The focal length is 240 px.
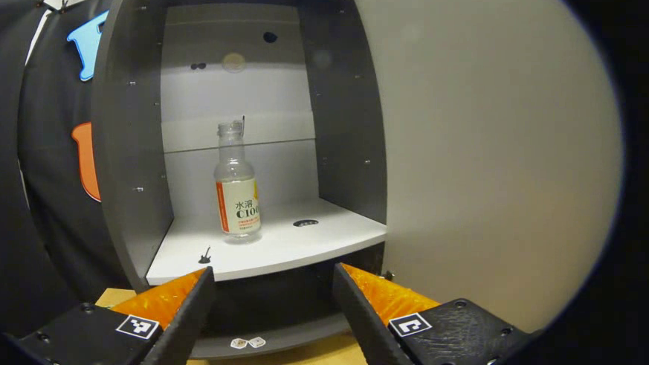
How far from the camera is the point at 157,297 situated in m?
0.084

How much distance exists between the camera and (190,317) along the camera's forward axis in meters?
0.084

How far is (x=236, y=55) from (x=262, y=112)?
0.666ft

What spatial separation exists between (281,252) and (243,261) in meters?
0.067

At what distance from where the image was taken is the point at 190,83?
0.484m

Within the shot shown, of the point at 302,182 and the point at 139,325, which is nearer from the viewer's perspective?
the point at 139,325

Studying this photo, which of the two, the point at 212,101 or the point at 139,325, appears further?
the point at 212,101

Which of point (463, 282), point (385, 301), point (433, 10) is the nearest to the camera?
point (385, 301)

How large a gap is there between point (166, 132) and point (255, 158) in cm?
24.7

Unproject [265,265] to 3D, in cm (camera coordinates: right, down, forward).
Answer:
(-8.7, 14.8, 34.2)

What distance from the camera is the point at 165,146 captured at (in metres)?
0.480

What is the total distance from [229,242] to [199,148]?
287mm

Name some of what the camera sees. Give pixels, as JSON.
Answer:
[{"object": "clear bottle", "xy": [237, 189]}, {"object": "dark grey cabinet", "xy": [125, 140]}, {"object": "pale door", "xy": [474, 118]}, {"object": "white shelf", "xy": [281, 244]}]

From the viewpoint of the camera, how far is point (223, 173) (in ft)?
1.221

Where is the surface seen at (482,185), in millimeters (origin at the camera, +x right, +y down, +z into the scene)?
(219, 9, 275)

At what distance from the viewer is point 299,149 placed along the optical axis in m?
0.656

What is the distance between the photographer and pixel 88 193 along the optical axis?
38.1 cm

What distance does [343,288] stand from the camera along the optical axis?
128 millimetres
